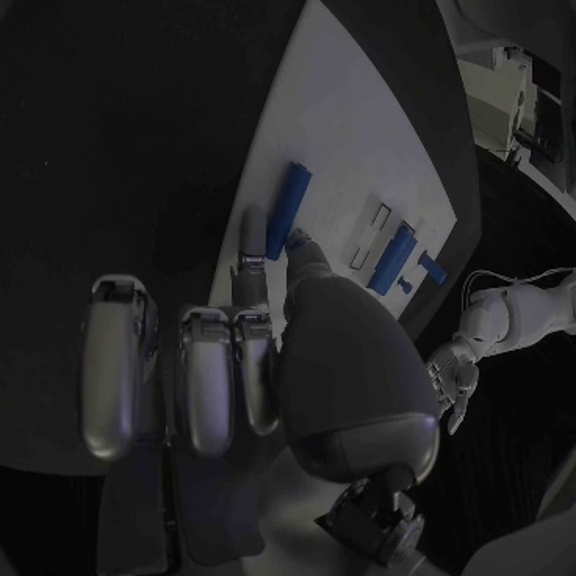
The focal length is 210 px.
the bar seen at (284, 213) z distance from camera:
0.124 metres
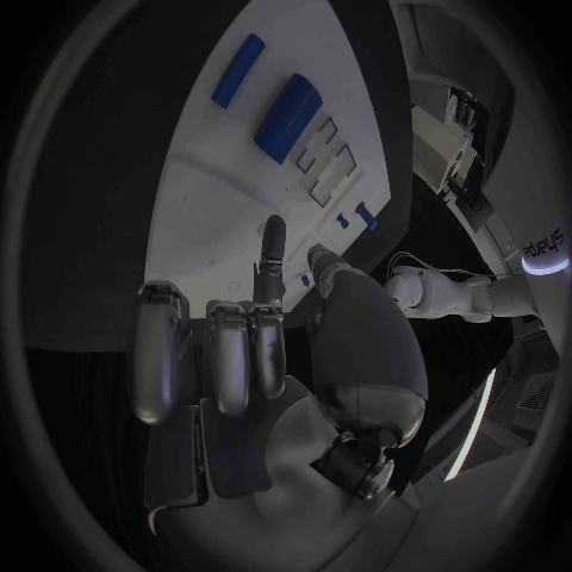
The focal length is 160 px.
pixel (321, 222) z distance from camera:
0.253 metres
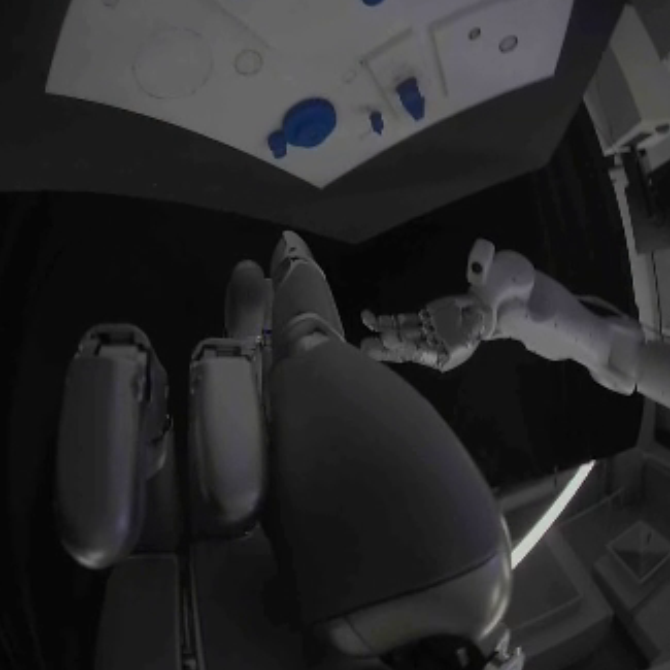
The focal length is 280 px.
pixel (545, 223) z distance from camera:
0.978 metres
